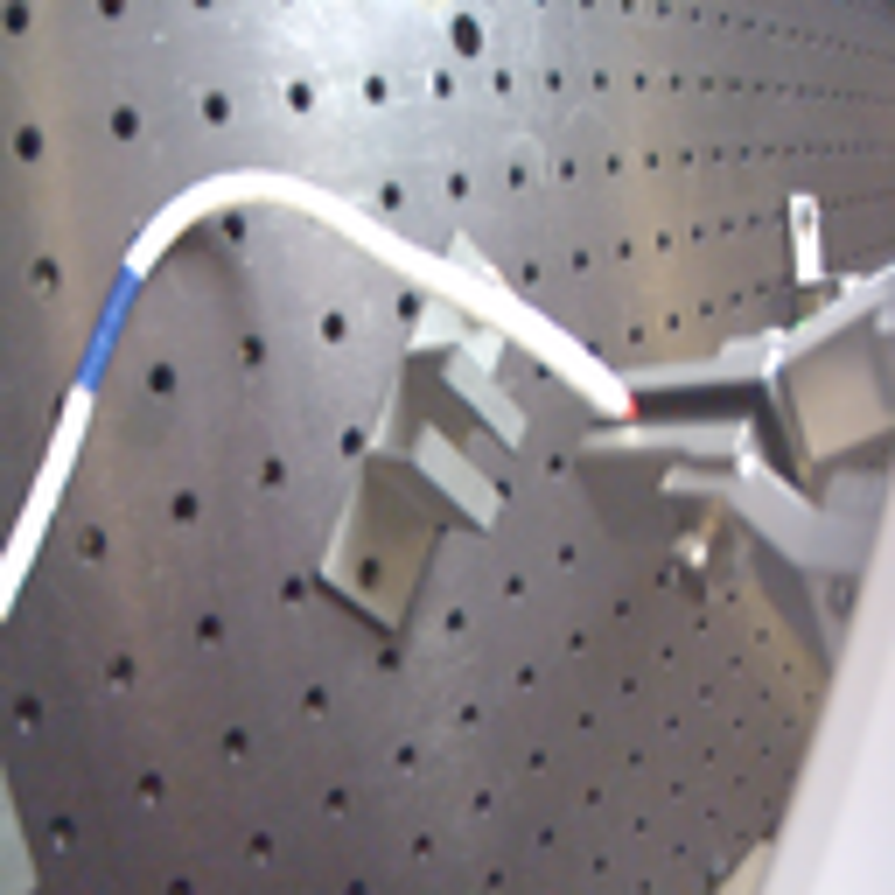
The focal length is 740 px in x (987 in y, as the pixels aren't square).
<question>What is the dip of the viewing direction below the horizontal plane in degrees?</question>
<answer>54°.</answer>
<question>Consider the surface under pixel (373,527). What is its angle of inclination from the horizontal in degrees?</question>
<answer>3°.</answer>
